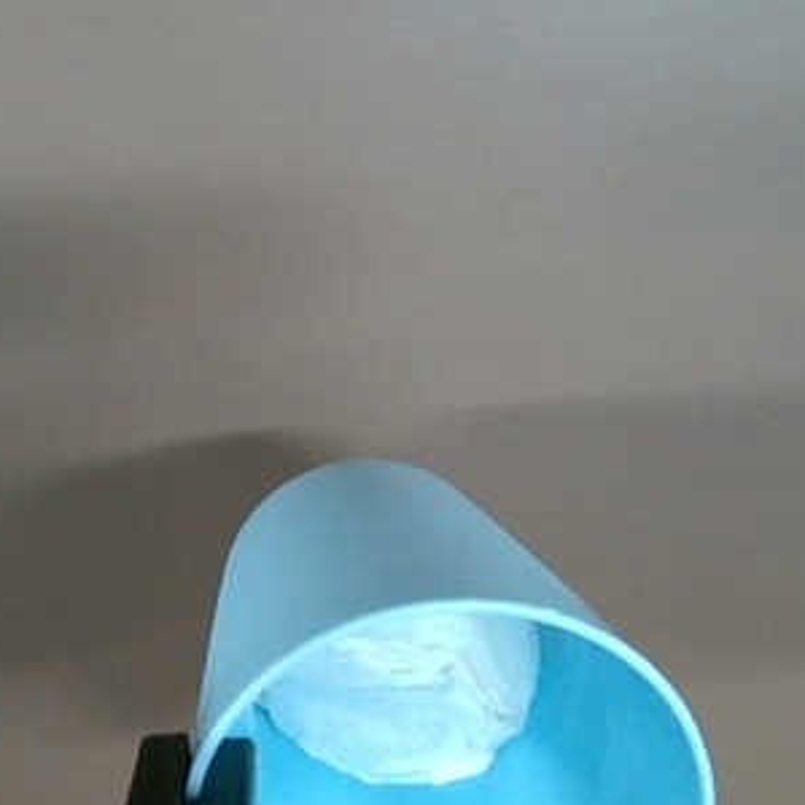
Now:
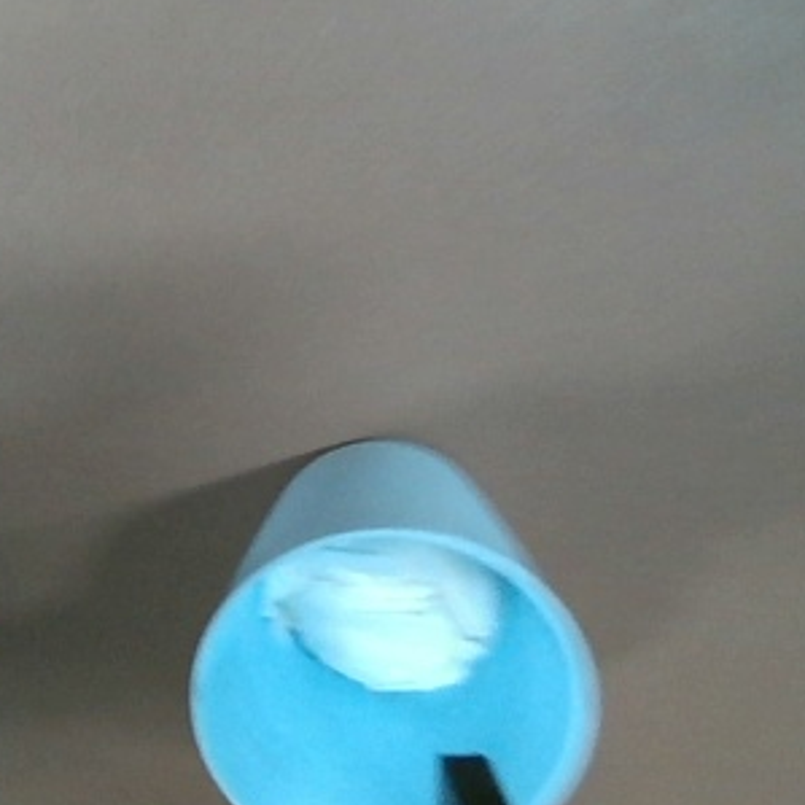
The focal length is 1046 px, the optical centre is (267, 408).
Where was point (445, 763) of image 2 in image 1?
on the gripper
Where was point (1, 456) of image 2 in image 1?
out of view
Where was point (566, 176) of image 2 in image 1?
out of view
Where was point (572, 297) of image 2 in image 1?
out of view
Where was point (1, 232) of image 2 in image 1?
out of view
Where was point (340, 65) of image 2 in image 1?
out of view
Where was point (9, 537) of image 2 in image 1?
out of view
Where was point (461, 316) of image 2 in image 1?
out of view
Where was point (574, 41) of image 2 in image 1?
out of view
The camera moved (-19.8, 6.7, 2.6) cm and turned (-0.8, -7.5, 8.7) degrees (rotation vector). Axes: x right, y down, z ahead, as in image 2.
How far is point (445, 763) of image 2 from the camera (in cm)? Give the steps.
Same point in image 1: it moves with the camera, so can't triangulate
Estimated depth: about 14.9 cm
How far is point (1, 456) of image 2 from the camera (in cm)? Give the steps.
Same point in image 1: out of view, so can't triangulate
Estimated depth: about 29.0 cm
